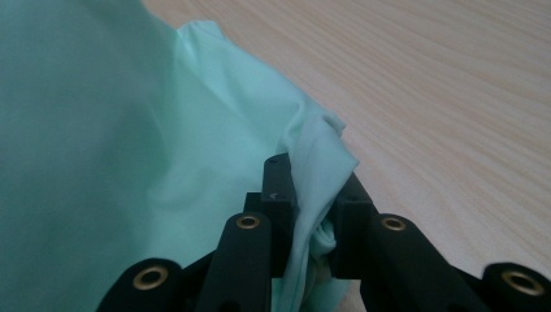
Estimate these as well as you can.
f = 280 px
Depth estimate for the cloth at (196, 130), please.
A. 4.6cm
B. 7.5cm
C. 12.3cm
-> C
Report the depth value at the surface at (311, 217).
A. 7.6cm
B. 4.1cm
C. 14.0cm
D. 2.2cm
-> A
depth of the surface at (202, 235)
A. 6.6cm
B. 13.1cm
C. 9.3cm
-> C
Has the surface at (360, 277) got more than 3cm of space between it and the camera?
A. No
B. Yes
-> B
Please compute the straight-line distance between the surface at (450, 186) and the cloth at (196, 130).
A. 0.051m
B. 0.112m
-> B
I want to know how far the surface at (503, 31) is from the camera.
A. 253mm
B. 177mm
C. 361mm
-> B
